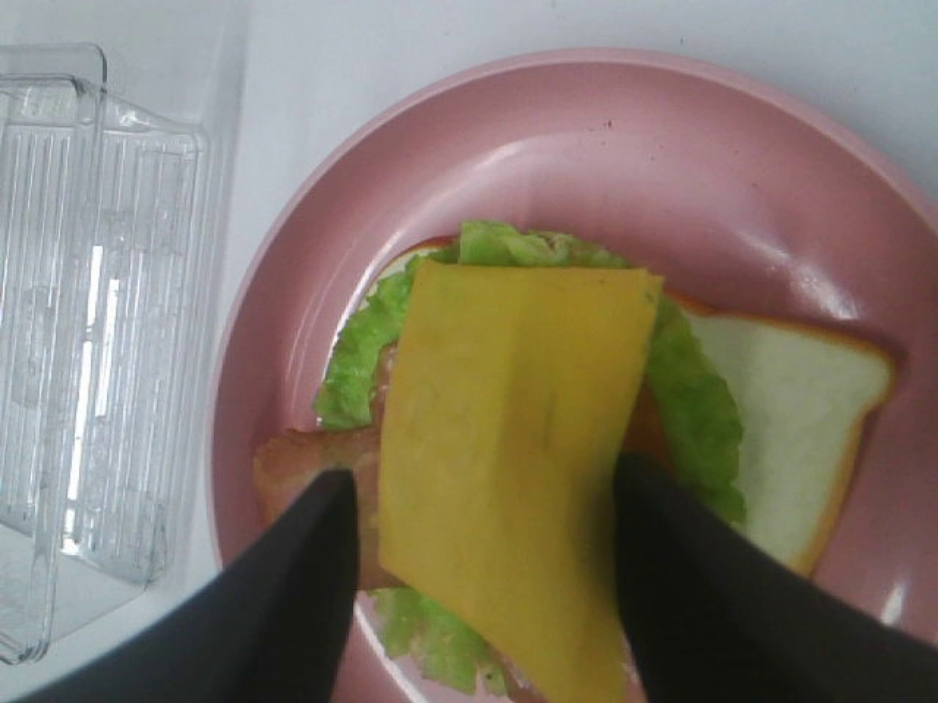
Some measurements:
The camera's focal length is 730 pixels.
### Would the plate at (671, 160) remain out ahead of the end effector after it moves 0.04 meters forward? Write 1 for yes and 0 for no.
1

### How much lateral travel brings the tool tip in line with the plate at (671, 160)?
right 5.1 centimeters

